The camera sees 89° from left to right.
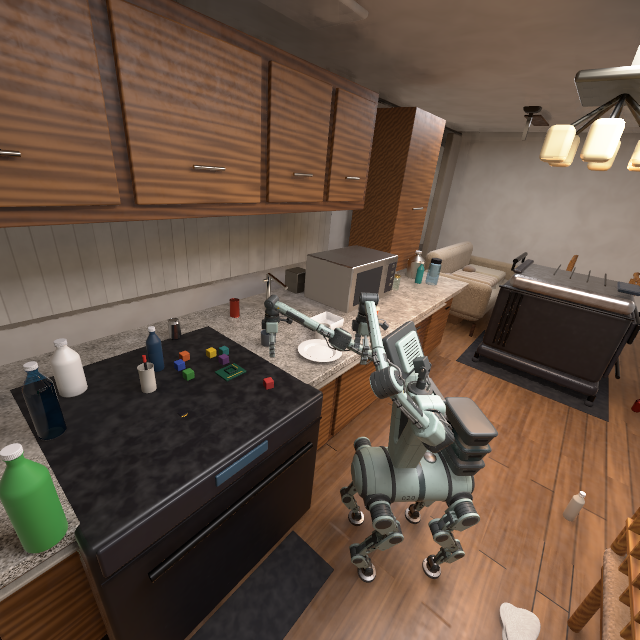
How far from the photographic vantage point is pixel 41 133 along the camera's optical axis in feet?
3.455

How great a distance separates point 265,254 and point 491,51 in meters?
2.286

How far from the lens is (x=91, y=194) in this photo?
47.57 inches

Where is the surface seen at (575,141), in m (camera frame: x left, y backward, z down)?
(-1.475, -1.878, -1.030)

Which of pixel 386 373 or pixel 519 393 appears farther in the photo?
pixel 519 393

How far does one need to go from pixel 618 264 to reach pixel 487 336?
324.6 cm

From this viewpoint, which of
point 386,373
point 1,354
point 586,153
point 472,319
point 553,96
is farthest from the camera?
point 472,319

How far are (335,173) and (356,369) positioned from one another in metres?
1.348

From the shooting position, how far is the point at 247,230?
2906 mm

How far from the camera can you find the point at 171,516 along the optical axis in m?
1.033

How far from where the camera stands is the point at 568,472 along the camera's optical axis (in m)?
2.343

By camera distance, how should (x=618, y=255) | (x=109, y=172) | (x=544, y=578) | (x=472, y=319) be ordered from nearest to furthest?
(x=109, y=172) < (x=544, y=578) < (x=472, y=319) < (x=618, y=255)

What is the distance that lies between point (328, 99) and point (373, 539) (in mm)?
2370

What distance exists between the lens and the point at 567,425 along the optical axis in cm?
281.6

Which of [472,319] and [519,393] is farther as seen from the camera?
[472,319]

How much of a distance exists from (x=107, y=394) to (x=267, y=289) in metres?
1.184

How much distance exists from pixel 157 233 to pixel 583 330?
3.694 m

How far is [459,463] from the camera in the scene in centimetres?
140.4

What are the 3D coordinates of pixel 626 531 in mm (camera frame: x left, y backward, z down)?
(-1145, -1215, 790)

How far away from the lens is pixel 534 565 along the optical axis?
1743 mm

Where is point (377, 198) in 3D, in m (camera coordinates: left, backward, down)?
(-0.545, -3.086, -1.152)

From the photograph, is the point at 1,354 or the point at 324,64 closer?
the point at 1,354

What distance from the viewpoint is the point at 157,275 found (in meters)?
2.414
